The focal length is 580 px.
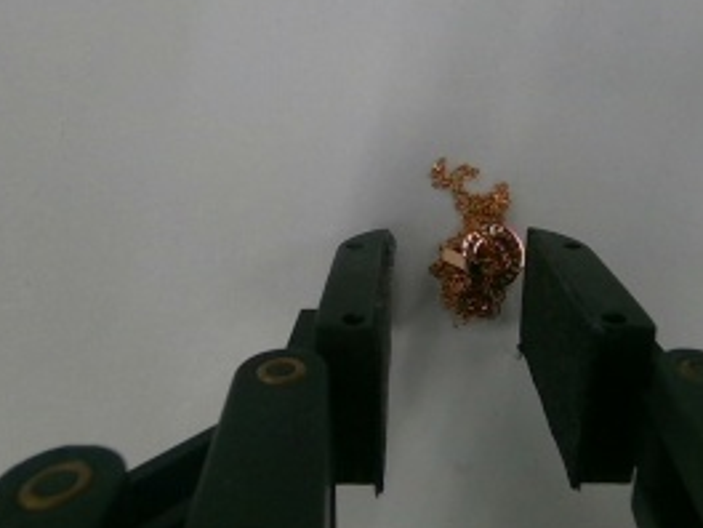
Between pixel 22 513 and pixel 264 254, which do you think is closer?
pixel 22 513

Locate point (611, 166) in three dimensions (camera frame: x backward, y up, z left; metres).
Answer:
(-0.105, 0.018, -0.049)

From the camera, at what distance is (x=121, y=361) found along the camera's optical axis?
0.404 ft

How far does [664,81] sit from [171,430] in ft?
0.392

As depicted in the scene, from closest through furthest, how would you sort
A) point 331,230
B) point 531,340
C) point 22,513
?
1. point 22,513
2. point 531,340
3. point 331,230

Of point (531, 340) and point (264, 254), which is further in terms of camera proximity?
point (264, 254)

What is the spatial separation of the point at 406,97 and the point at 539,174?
29 millimetres

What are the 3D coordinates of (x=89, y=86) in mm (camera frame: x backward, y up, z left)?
(-111, 33, 49)

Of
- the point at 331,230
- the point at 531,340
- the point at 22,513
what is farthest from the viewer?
the point at 331,230

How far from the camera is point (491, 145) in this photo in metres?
0.106

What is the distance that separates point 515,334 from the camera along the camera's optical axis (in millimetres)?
114

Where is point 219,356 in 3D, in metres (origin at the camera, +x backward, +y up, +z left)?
(-0.121, -0.019, 0.026)

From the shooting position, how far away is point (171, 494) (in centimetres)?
6.5

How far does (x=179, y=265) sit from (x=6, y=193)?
3.6 centimetres

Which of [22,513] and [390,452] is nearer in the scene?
[22,513]

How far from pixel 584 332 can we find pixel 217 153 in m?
0.075

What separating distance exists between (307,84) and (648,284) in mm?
76

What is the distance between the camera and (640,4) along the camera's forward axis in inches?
3.86

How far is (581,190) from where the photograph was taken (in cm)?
10.6

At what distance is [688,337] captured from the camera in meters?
0.110

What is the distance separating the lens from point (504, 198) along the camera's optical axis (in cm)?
10.8

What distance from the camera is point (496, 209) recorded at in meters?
0.109
